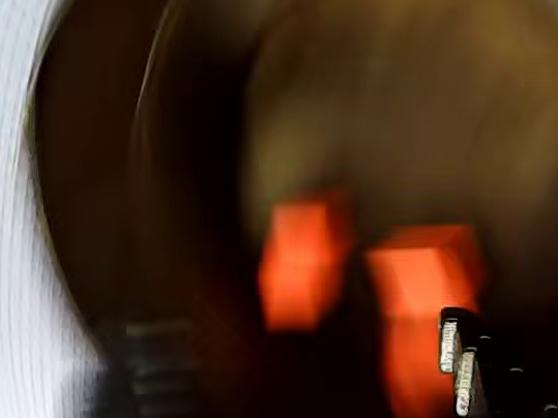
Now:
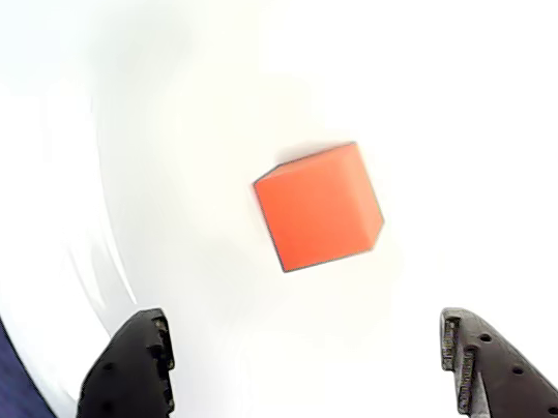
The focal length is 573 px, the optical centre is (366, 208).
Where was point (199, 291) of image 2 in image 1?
out of view
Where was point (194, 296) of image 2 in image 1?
out of view
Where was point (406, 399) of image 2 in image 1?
out of view
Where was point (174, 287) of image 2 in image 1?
out of view
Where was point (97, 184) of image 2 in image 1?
out of view
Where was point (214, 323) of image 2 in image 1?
out of view
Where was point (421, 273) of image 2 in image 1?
out of view
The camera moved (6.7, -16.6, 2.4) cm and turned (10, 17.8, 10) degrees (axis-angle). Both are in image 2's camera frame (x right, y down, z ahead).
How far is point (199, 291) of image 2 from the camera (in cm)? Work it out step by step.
Match in image 1: out of view, so can't triangulate
Depth ≈ 14.3 cm
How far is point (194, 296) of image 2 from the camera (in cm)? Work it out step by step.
Match in image 1: out of view, so can't triangulate
Depth ≈ 14.3 cm
